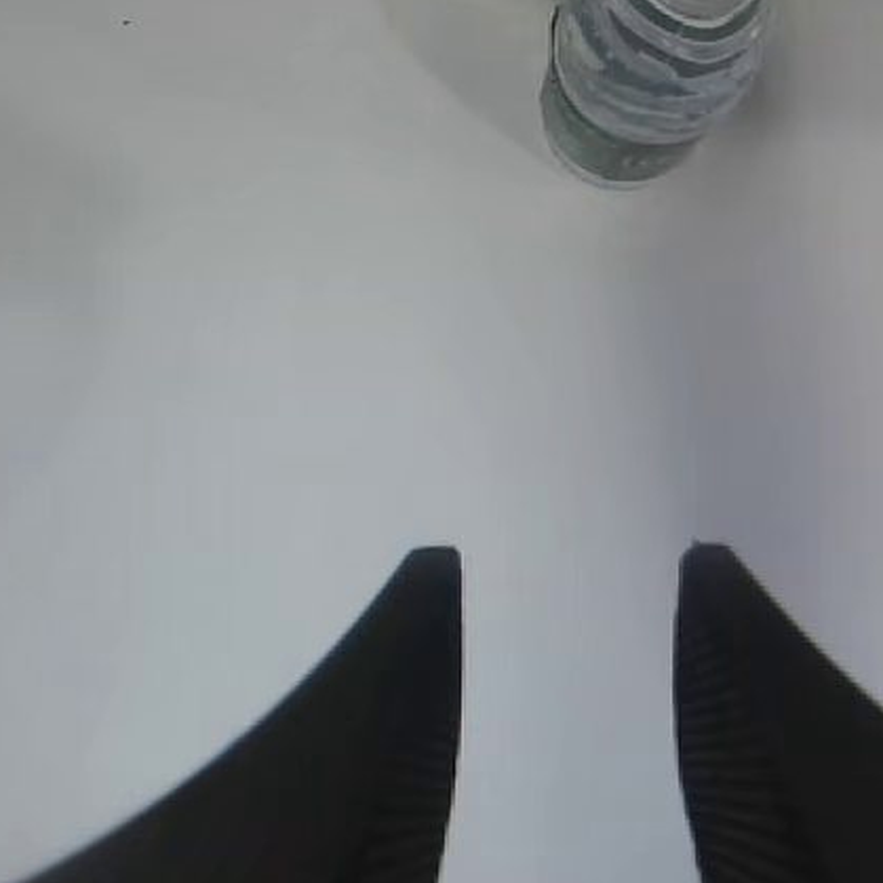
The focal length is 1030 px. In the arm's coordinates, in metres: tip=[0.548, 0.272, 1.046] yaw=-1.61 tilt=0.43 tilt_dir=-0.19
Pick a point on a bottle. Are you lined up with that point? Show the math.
Bottle: pixel (666, 47)
Spot straight below the gripper: (511, 482)
Gap right in the image ≈ 0.035 m
Gap up in the image ≈ 0.120 m
Image right, in the arm's axes = (cos(yaw), sin(yaw)) = (cos(-1.61), sin(-1.61)) = (-0.039, -0.999)
Image up, in the arm's axes = (-sin(yaw), cos(yaw)) = (0.999, -0.039)
Move = gap right × image right + gap up × image up = 0.035 × (-0.039, -0.999) + 0.120 × (0.999, -0.039) = (0.119, -0.040) m
Target = tip + move = (0.548, 0.272) + (0.119, -0.040) = (0.667, 0.232) m
Length of the move = √(0.119² + (-0.040)²) = 0.126 m
Lined up (within 0.02 m)? 0.126 ≥ 0.02, so no
